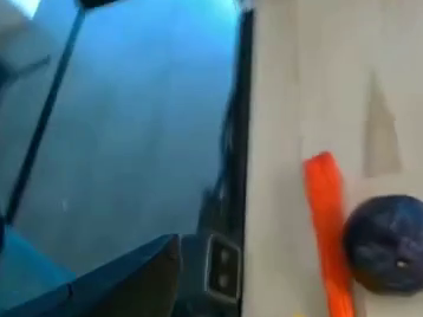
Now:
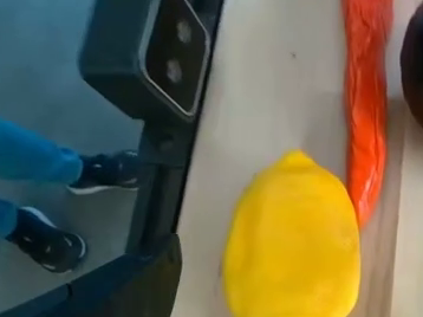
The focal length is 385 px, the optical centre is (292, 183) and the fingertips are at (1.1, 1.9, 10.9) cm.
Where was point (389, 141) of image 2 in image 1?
[354, 296]
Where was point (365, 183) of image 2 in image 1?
out of view
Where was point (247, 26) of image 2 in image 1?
[260, 233]
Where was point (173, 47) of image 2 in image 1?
[220, 267]
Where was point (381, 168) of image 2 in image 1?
[351, 316]
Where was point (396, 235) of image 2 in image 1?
out of view
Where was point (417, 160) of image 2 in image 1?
[374, 305]
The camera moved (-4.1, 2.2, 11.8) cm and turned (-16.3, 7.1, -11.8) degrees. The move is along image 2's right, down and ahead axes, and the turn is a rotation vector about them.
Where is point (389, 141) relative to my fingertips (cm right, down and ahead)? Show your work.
Same point in image 1: (354, 296)
Lens distortion: small
Corrected for the turn = (354, 296) rotated by (16.3, -7.1, 11.8) degrees = (292, 188)
Shift in x = 292 - 389 = -97 px
Pixels from centre = 292 - 292 = 0 px
Depth = (focal length · move right - pixels from centre · move ahead) / shift = (385 · (-4.1) - 0 · 11.8) / (-97) = (-1578.5 - 0) / (-97) = -1578.5 / (-97) = 16.3 cm
Right of the camera = (x - centre x) · depth / focal length = (389 - 292) · 16.3 / 385 = 4.1 cm
Down from the camera = (y - centre y) · depth / focal length = (141 - 183) · 16.3 / 385 = -1.8 cm
Offset = (right, down, depth) - fingertips = (4.1, -1.8, 16.3) - (1.1, 1.9, 10.9) = (3.0, -3.7, 5.4) cm
Is that point where the fingertips would close? no
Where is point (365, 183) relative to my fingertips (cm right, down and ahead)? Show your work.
Same point in image 1: out of view, so can't triangulate
Estimated depth ≈ 15.6 cm
Right of the camera = (x - centre x) · depth / focal length = (365 - 292) · 15.6 / 385 = 3.0 cm
Down from the camera = (y - centre y) · depth / focal length = (183 - 183) · 15.6 / 385 = 0.0 cm
Offset = (right, down, depth) - fingertips = (3.0, 0.0, 15.6) - (1.1, 1.9, 10.9) = (1.9, -1.9, 4.7) cm
Is that point where the fingertips would close? no
